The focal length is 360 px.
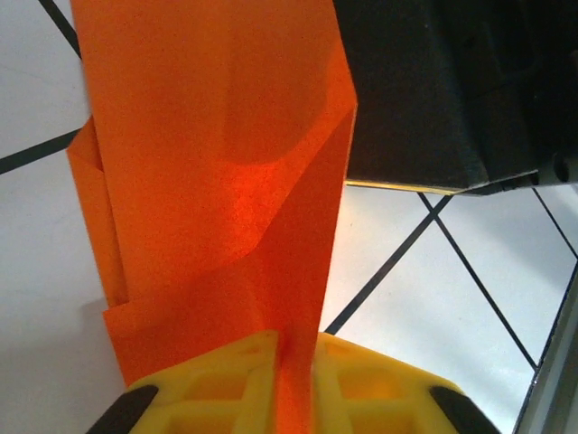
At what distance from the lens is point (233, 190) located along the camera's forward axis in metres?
0.12

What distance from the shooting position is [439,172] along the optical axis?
8.0 centimetres

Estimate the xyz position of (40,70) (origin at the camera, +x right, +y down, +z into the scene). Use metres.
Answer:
(-0.074, -0.045, 0.106)

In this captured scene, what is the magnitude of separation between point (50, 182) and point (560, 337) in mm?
260

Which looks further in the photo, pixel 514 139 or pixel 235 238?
pixel 235 238

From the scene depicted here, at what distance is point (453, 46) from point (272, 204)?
0.07 m

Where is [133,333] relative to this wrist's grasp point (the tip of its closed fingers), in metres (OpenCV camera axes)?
(-0.044, -0.003, 0.005)

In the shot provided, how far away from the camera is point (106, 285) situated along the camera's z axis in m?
0.10

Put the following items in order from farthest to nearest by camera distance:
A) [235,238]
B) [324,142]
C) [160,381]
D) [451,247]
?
[451,247] > [235,238] > [324,142] > [160,381]

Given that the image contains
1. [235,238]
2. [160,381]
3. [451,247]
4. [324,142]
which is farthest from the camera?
[451,247]

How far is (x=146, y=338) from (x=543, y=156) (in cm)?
10.9

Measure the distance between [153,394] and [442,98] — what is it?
83 mm

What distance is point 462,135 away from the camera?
0.08 meters

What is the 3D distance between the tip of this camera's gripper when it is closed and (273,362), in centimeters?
2.1

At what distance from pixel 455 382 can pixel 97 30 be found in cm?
19.4

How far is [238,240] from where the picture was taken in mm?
121

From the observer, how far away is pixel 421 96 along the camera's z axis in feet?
0.26

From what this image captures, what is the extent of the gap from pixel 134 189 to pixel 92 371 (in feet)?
0.17

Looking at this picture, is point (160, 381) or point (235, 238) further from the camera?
point (235, 238)

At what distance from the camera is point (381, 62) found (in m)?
0.08

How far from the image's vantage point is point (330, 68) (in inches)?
3.41

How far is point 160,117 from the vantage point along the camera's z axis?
0.12 meters

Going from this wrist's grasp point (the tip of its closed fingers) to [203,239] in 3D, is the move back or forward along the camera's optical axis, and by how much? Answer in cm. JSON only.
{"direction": "forward", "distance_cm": 2.2}

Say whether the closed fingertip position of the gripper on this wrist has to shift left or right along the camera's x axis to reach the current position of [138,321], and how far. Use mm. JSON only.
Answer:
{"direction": "left", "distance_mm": 43}

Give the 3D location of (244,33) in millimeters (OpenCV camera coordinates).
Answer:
(-16, -67, 128)

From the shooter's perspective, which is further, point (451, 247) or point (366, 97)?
point (451, 247)

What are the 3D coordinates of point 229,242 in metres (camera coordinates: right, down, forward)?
(-0.019, 0.008, 0.120)
